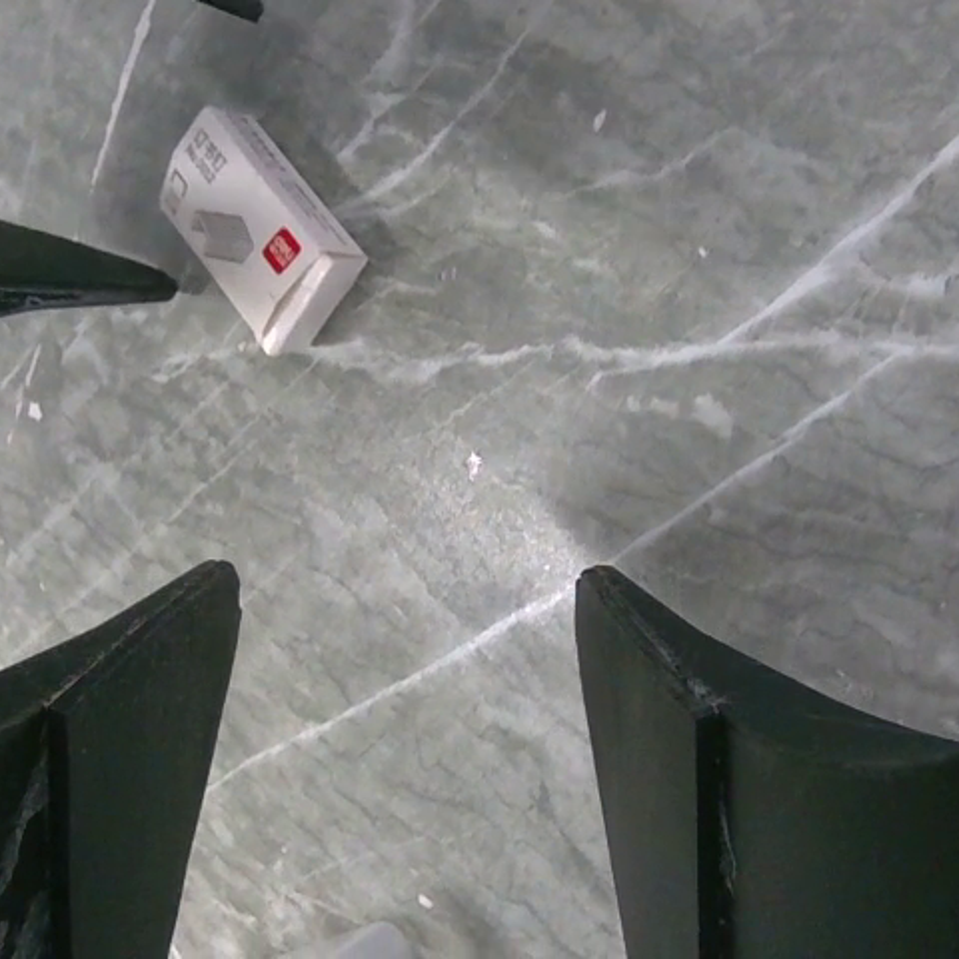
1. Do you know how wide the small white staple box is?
About 3.2 cm across.
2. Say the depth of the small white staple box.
19.7 cm, roughly.
